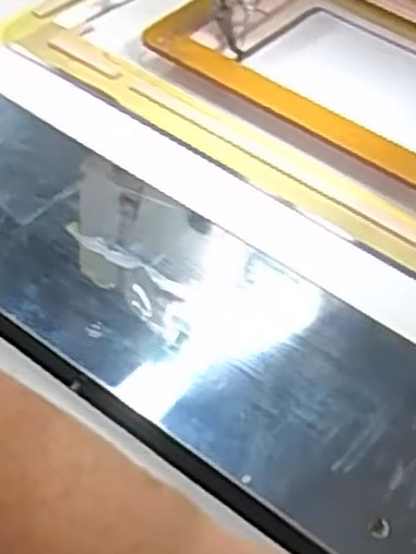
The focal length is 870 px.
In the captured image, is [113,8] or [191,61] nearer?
[191,61]

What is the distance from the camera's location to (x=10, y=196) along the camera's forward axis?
0.475 m

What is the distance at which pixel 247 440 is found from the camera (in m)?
0.387

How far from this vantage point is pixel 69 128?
20.72 inches

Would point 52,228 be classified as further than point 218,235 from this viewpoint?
No

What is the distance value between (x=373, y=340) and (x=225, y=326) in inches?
10.49

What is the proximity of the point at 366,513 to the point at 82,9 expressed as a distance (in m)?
0.412

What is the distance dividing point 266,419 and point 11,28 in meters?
0.341

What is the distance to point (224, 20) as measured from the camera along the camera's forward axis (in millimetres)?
559

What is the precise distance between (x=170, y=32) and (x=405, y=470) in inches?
12.83

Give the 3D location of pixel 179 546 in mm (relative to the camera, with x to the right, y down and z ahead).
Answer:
(-9, 89, 284)

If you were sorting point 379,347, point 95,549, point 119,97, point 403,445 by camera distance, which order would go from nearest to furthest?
point 95,549, point 403,445, point 379,347, point 119,97

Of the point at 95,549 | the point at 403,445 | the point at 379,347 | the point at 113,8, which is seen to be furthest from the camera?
the point at 113,8

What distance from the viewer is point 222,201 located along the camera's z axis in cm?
49.2

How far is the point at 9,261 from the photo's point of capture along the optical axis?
44.6 centimetres

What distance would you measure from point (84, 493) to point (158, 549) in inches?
1.20

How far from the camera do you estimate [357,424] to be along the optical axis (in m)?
0.395

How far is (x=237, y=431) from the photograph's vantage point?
0.390m

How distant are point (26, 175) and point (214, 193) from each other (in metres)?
0.108

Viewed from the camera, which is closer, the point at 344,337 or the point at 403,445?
the point at 403,445

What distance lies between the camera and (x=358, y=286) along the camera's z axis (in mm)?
456

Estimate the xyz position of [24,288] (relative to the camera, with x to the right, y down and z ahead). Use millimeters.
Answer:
(-91, 6, 430)

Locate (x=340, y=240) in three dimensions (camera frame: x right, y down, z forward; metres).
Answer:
(0.074, -0.020, 0.486)
